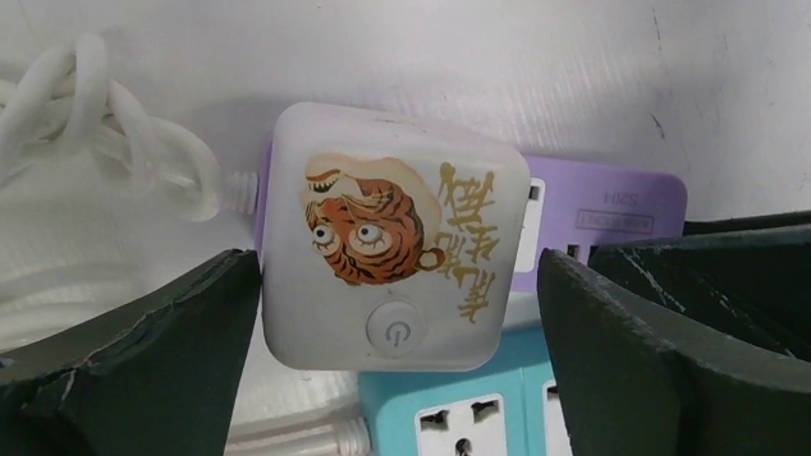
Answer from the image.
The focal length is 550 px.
Question: camera to the white cube plug seen at x=395, y=234 distance pls
Answer: 12.5 centimeters

Question: How far sideways must you move the gripper to be aligned with the white cube plug seen at x=395, y=234?
Answer: right 0.2 centimeters

